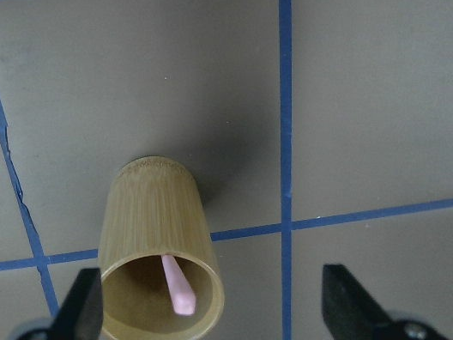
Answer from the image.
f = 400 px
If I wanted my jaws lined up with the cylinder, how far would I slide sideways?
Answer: Left 2.9 cm
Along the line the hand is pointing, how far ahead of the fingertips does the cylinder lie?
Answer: About 10.3 cm
